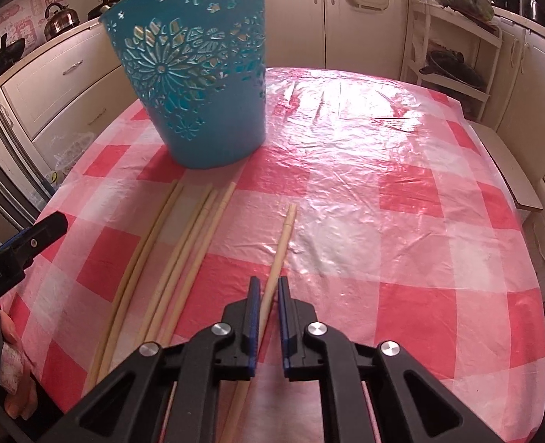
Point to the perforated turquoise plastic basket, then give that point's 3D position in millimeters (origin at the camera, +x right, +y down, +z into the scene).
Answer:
(202, 72), at (-44, -94, 120)

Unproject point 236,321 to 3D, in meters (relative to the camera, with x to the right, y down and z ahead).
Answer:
(-0.014, 0.039, 0.085)

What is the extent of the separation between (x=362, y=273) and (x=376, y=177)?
85mm

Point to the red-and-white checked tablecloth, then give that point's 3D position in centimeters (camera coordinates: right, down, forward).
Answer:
(402,200), at (9.7, -1.6, 15.5)

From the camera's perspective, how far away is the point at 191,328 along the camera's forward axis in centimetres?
11.7

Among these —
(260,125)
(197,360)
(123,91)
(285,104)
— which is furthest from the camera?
(123,91)

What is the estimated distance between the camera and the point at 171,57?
106 millimetres

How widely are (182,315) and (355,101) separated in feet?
0.932

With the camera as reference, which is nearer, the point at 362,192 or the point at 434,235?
the point at 434,235

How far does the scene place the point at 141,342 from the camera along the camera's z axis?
11.0 cm

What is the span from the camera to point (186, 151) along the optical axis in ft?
0.586

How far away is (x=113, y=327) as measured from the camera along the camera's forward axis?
11.5 cm

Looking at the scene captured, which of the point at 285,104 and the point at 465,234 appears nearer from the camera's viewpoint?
the point at 465,234

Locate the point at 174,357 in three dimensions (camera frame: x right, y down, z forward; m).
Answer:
(-0.035, 0.048, 0.067)

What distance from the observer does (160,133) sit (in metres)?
0.173

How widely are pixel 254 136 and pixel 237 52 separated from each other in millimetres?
79

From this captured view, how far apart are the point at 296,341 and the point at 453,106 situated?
38.6cm

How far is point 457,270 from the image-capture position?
116 mm

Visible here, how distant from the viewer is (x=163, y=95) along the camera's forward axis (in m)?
0.130
